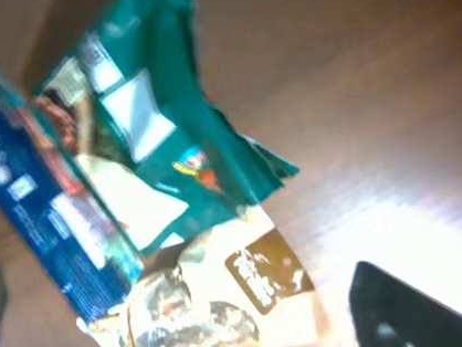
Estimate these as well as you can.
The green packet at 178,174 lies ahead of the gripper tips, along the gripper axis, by 18 centimetres.
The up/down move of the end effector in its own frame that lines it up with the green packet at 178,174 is 7 centimetres down.
